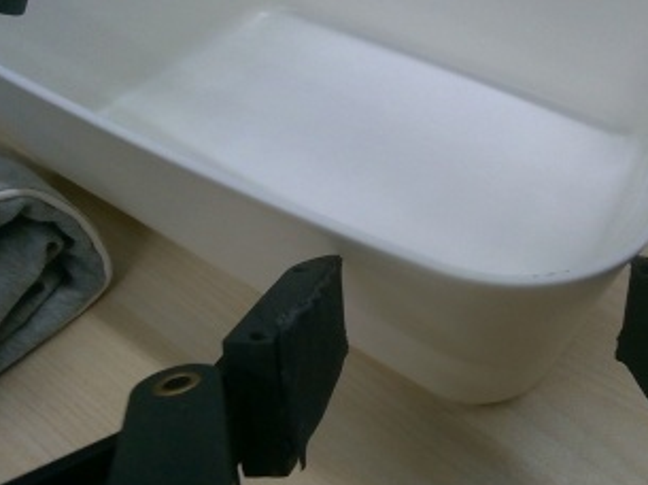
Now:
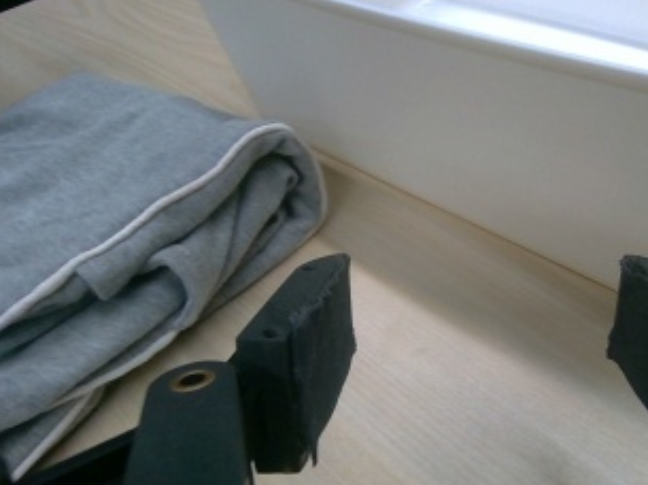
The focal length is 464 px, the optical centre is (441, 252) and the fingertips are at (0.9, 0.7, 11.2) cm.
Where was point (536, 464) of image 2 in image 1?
out of view
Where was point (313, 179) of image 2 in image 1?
[85, 242]
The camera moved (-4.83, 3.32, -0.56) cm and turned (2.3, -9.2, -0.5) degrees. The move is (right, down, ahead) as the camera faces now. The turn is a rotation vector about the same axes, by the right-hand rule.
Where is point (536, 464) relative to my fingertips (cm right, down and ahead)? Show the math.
Match in image 1: out of view, so can't triangulate
Depth ≈ 14.3 cm
Right of the camera = (x - centre x) × depth / focal length = (536 - 441) × 14.3 / 464 = 2.9 cm
Down from the camera = (y - centre y) × depth / focal length = (464 - 252) × 14.3 / 464 = 6.5 cm
Offset = (right, down, depth) - fingertips = (2.9, 6.5, 14.3) - (0.9, 0.7, 11.2) = (2.0, 5.8, 3.1) cm
Between the fingers? no
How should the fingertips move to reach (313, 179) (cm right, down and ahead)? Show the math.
Match in image 1: (85, 242)
Lens distortion: small
With the camera's turn undone = (85, 242) rotated by (-2.3, 9.2, 0.5) degrees = (191, 258)
Disparity in x = 191 - 313 = -122 px
Pixels from centre = 191 - 441 = -250 px
Depth = (focal length × move right - pixels from centre × move ahead) / disparity = (464 × (-4.83) - (-250) × (-0.56)) / (-122) = (-2241.12 - 140) / (-122) = -2381.12 / (-122) = 19.5 cm
Right of the camera = (x - centre x) × depth / focal length = (313 - 441) × 19.5 / 464 = -5.4 cm
Down from the camera = (y - centre y) × depth / focal length = (179 - 252) × 19.5 / 464 = -3.1 cm
Offset = (right, down, depth) - fingertips = (-5.4, -3.1, 19.5) - (0.9, 0.7, 11.2) = (-6.3, -3.8, 8.3) cm
Between the fingers? no
